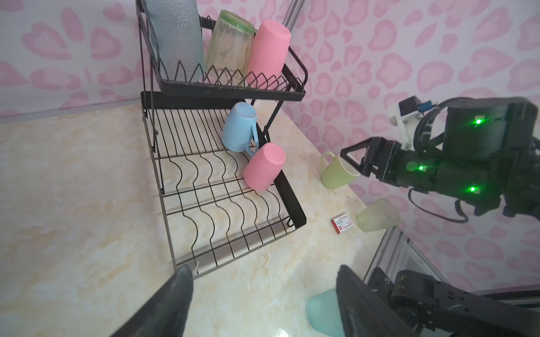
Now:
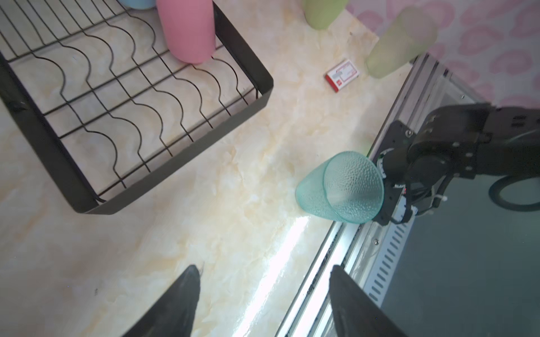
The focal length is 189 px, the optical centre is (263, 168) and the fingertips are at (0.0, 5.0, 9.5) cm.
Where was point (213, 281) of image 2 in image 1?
out of view
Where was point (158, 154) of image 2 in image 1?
[222, 245]
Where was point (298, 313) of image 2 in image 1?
out of view
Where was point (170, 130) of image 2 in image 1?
[234, 230]
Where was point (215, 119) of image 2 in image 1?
[262, 231]
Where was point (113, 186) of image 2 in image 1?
[188, 260]
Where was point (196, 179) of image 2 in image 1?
[238, 272]
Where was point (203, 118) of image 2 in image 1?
[255, 227]
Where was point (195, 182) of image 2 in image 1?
[237, 275]
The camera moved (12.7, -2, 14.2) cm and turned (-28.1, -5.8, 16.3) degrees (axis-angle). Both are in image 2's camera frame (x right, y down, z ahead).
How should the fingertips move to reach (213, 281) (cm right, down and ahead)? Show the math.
Match in image 1: out of view, so can't triangulate
Depth by eye ≈ 27.3 cm
Right of the camera ≈ -7.3 cm
Down from the camera ≈ 15.4 cm
Offset = (right, down, depth) - fingertips = (-7.3, 15.4, 27.3) - (0.0, 5.0, 9.5) = (-7.3, 10.4, 17.8) cm
Between the fingers? no
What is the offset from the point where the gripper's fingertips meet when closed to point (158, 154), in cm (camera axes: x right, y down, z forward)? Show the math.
Match in image 1: (222, 245)
Lens distortion: small
Without the rotation = (222, 245) rotated by (28.1, 5.8, -16.3) degrees = (253, 154)
Shift in x = 253 - 158 = 95 px
Pixels from centre = 253 - 263 = -10 px
Depth = (focal length · move right - pixels from centre · move ahead) / shift = (189 · 12.7 - (-10) · 14.2) / 95 = (2400.3 - (-142)) / 95 = 2542.3 / 95 = 26.8 cm
Right of the camera = (x - centre x) · depth / focal length = (158 - 263) · 26.8 / 189 = -14.9 cm
Down from the camera = (y - centre y) · depth / focal length = (154 - 168) · 26.8 / 189 = -2.0 cm
Offset = (right, down, depth) - fingertips = (-14.9, -2.0, 26.8) - (0.0, 5.0, 9.5) = (-14.9, -7.0, 17.3) cm
Between the fingers? no
